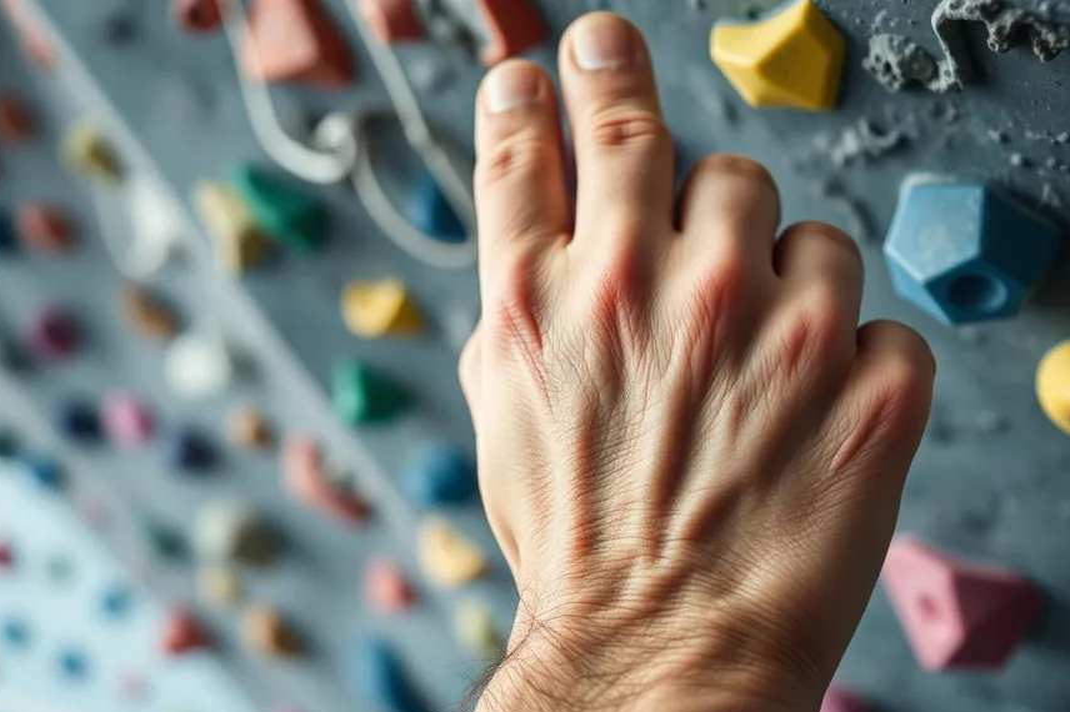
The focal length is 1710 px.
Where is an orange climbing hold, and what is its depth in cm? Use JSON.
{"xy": [316, 482], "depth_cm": 189.1}
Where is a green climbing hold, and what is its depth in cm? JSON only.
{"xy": [283, 209], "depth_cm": 165.3}
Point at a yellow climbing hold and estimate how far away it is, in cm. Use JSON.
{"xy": [230, 226], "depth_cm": 171.2}
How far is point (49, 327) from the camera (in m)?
2.038
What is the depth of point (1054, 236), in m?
1.243
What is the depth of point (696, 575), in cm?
115.5
